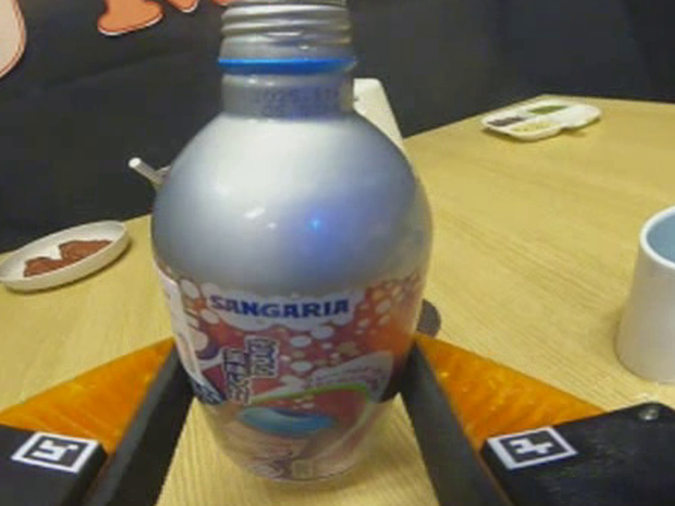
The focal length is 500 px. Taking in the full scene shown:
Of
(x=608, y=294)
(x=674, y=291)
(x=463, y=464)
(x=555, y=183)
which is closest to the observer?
(x=463, y=464)

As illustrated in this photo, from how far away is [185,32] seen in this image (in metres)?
0.63

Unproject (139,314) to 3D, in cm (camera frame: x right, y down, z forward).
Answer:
(-16.4, 6.5, 39.8)

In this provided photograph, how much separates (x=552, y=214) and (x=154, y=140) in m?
0.58

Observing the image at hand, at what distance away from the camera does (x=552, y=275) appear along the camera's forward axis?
0.963ft

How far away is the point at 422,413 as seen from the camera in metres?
0.12

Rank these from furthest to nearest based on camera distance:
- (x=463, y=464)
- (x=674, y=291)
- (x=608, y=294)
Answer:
(x=608, y=294) → (x=674, y=291) → (x=463, y=464)

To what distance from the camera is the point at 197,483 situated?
197mm

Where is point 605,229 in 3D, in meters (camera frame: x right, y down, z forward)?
(0.188, -0.011, 0.315)

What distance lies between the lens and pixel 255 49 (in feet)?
0.28

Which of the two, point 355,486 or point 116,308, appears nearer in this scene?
point 355,486

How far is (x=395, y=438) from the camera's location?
0.20m

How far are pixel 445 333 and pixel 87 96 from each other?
65.1 cm

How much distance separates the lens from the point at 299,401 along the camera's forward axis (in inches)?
4.32

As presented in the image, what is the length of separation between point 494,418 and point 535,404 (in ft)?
0.04

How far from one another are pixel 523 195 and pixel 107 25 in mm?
623

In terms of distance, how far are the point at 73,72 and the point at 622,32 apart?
0.95m

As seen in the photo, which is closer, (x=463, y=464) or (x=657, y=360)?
(x=463, y=464)

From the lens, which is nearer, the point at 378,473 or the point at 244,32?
the point at 244,32

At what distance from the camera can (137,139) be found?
697mm

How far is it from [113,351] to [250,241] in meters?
0.31

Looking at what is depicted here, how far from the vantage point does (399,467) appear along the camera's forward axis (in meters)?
0.19

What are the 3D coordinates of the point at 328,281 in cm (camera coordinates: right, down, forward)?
(-0.2, 0.6, 9.1)
